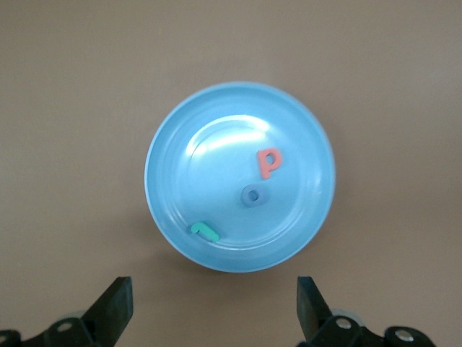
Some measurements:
How far into the scene is the blue plate at (x=174, y=210), counting from the camera? (Unit: metres) Tell me briefly.
Answer:
0.298 meters, roughly.
Check whether the end effector's approach axis comes within 0.03 meters of the blue plate at (x=174, y=210). Reply YES or NO.
Answer:
NO
